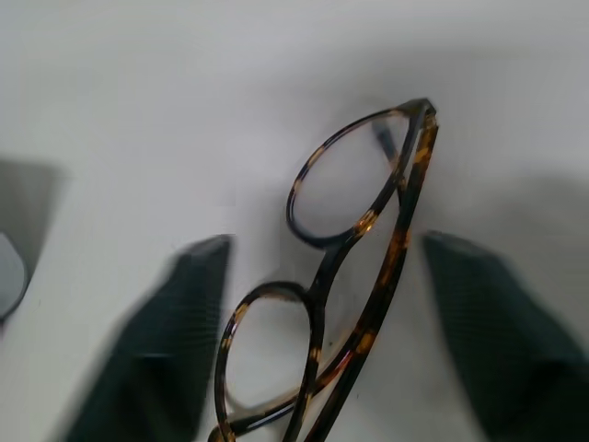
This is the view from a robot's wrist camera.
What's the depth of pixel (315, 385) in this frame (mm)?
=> approximately 105 mm
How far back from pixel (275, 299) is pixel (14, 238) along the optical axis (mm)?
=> approximately 50 mm
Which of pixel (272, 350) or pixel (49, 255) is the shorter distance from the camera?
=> pixel (272, 350)
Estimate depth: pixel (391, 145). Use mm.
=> approximately 128 mm
